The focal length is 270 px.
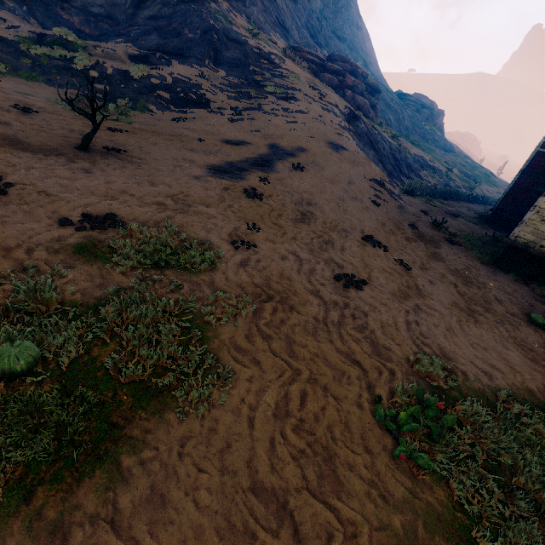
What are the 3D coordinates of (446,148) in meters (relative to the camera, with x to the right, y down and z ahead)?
(35.05, -24.94, 54.84)

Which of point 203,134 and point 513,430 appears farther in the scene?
point 203,134

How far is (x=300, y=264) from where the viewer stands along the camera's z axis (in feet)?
18.2

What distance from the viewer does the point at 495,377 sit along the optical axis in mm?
4332

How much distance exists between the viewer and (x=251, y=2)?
28.3 metres

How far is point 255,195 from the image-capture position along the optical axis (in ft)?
27.4

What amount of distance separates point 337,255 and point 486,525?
4931 millimetres

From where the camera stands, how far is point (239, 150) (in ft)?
39.0

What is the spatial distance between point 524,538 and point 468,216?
20.9 meters

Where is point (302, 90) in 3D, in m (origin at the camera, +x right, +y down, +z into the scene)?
(2.08, -12.51, 18.75)

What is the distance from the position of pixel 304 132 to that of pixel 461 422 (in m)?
15.0

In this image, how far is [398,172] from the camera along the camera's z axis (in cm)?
2548

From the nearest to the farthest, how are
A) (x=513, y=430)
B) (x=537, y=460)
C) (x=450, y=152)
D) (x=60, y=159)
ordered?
1. (x=537, y=460)
2. (x=513, y=430)
3. (x=60, y=159)
4. (x=450, y=152)

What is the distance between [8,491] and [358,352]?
3.52 meters

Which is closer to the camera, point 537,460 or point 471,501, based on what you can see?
point 471,501

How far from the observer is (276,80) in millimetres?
18719

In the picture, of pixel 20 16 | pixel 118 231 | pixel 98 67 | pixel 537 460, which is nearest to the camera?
pixel 537 460

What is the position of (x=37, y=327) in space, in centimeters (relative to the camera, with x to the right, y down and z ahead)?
(-231, 54, 267)

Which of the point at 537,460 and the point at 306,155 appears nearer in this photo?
the point at 537,460

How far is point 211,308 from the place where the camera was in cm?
361

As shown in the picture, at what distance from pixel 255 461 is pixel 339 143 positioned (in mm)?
16262

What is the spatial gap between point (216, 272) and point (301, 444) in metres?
2.77

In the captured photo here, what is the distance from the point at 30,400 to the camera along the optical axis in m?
2.06
